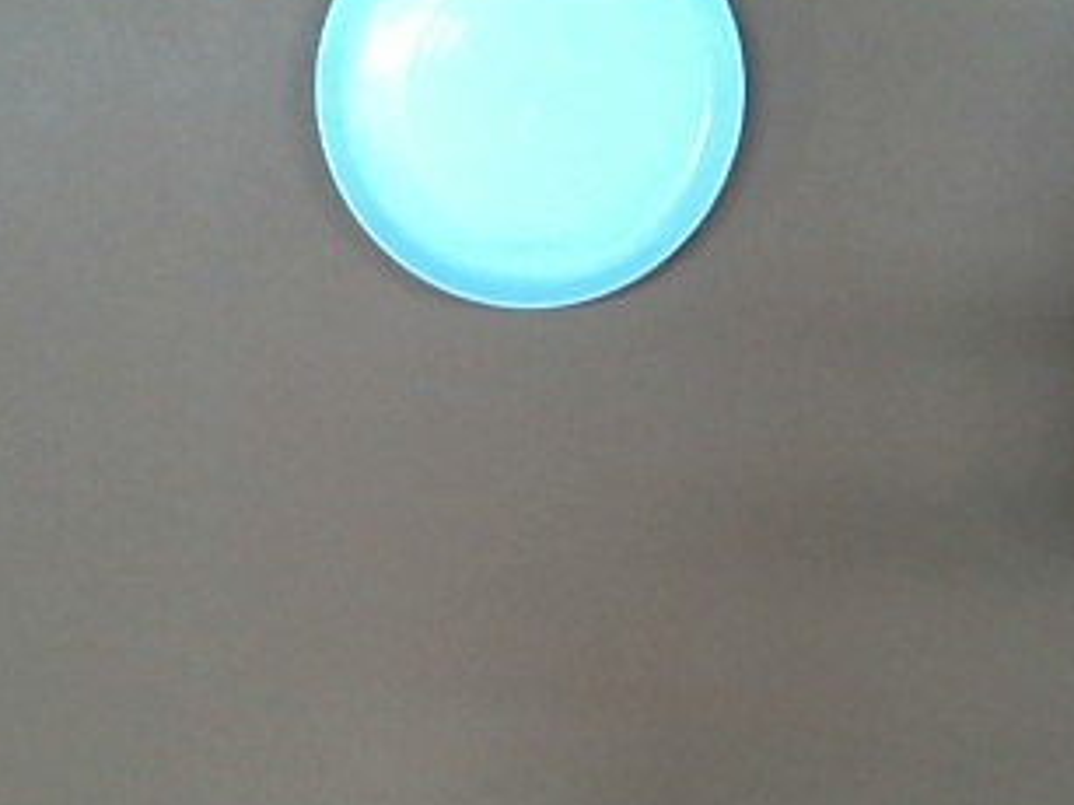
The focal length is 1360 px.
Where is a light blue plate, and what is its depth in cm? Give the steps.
Pixel: (533, 82)
Endpoints: (316, 89), (743, 89)
Apparent size = 743 − 316 = 427 px
Physical size ≈ 18.5 cm
Depth = focal length × physical size ÷ apparent size = 1360 × 18.5 ÷ 427 = 58.9 cm
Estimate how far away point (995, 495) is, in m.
0.631
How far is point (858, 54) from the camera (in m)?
0.594
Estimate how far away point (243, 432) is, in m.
0.637
